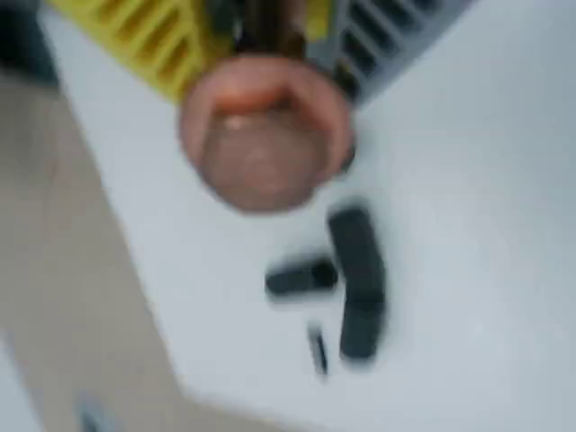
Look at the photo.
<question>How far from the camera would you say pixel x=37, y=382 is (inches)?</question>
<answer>8.8</answer>
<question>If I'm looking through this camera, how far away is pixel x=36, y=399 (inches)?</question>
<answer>8.6</answer>
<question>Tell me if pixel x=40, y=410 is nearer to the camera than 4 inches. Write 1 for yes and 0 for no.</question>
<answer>0</answer>
